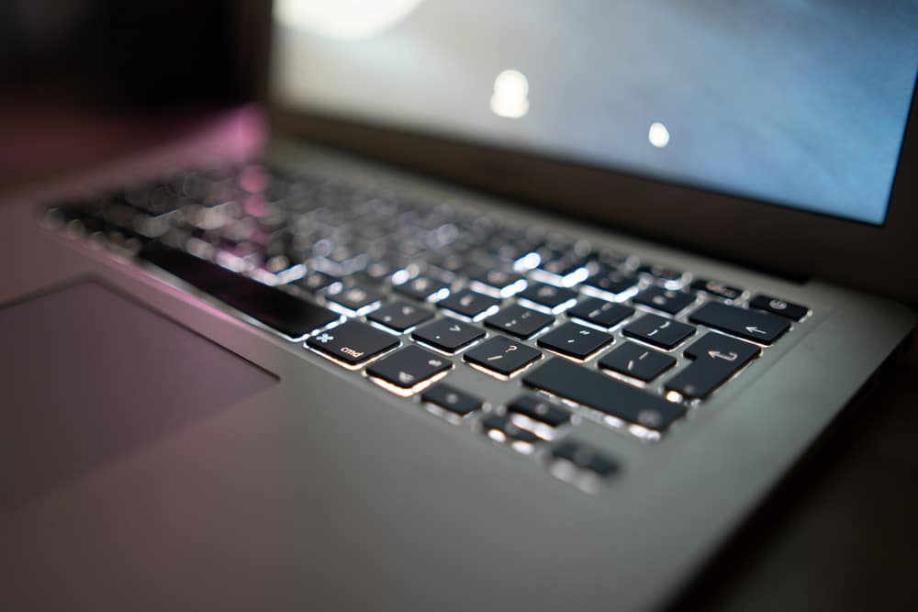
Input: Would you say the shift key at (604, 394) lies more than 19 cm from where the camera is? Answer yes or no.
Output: Yes.
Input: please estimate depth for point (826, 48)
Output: 31.6 cm.
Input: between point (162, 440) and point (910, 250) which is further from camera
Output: Point (910, 250).
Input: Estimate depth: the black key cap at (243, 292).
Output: 32.1 cm.
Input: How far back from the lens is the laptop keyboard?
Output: 31.1 cm.
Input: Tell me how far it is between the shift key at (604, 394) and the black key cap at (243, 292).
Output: 12.1 cm.
